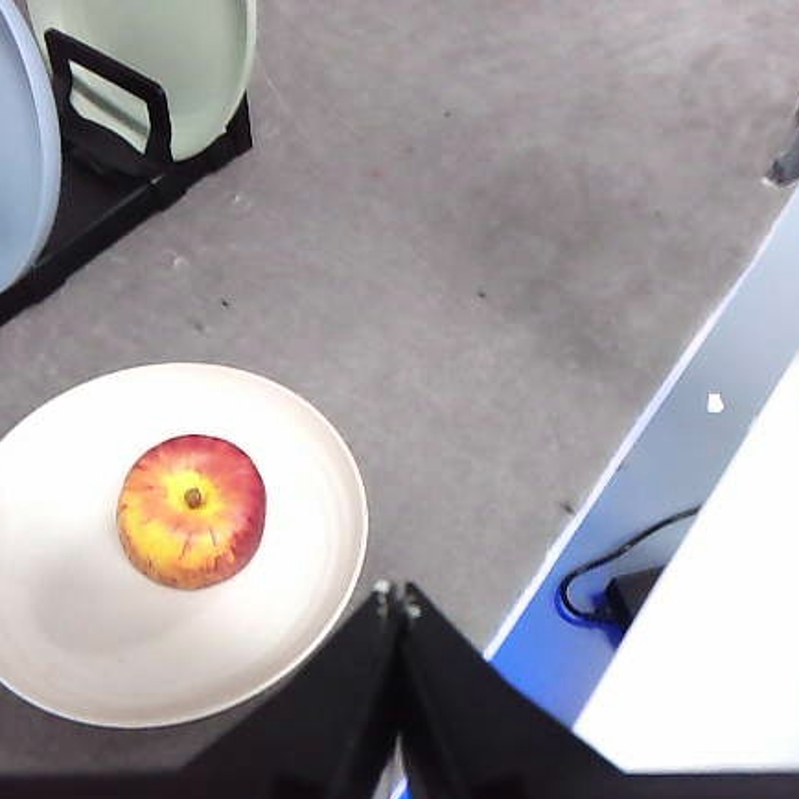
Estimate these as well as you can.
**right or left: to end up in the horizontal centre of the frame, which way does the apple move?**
Right

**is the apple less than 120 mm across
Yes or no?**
Yes

